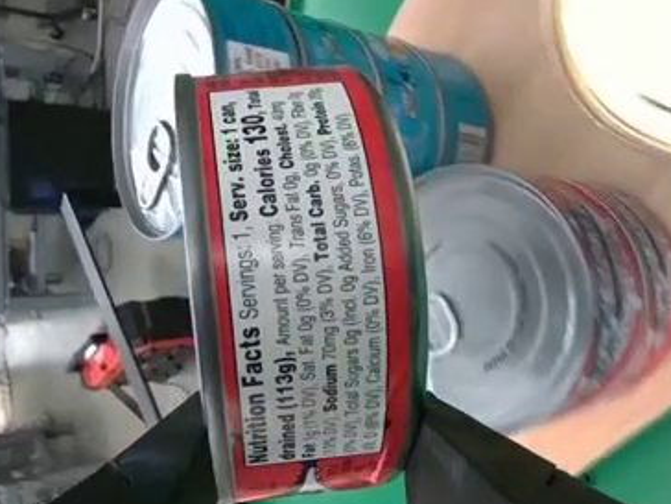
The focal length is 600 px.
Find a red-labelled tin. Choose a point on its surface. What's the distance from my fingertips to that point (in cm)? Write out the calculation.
Where the fingertips would meet: pixel (304, 428), depth ≈ 11.0 cm
Red-labelled tin: pixel (297, 283), depth ≈ 8.0 cm
Forward = object depth − fingertip depth = 8.0 − 11.0 = -3.0 cm
Right of the fingertips ≈ -0.4 cm
Down from the fingertips ≈ -2.4 cm
Straight-line distance = √(forward² + right² + down²) = √((-3.0)² + (-0.4)² + (-2.4)²) = 3.9 cm
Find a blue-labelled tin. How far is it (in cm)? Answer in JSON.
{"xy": [391, 69], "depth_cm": 20.2}
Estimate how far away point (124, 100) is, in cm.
22.2
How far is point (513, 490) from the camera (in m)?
0.070
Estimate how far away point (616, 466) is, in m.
0.249
